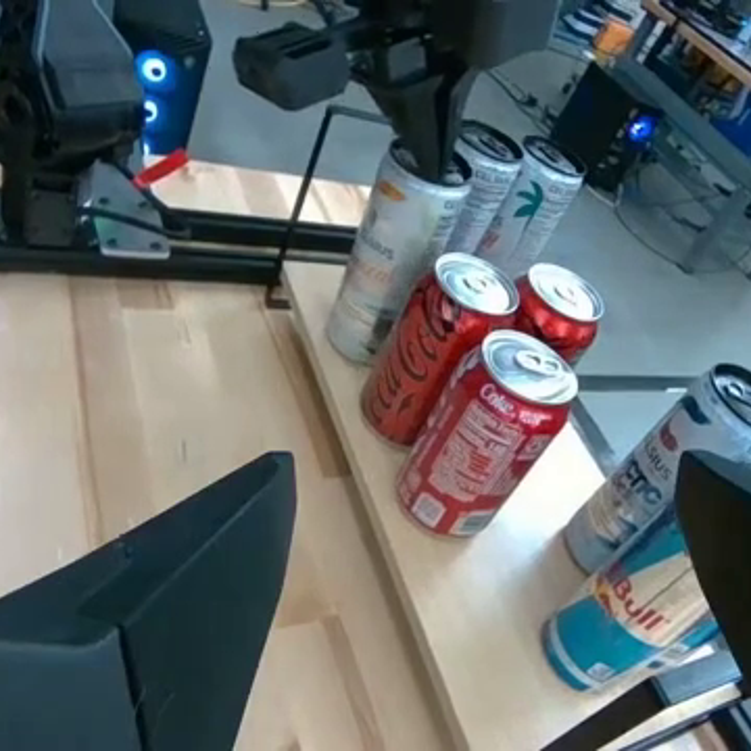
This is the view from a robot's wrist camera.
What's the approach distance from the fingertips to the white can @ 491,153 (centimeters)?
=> Roughly 39 cm ahead of the tips.
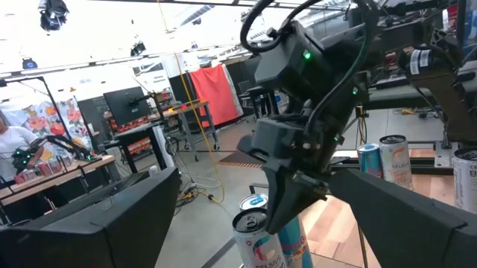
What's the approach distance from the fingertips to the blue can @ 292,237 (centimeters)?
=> Roughly 19 cm ahead of the tips.
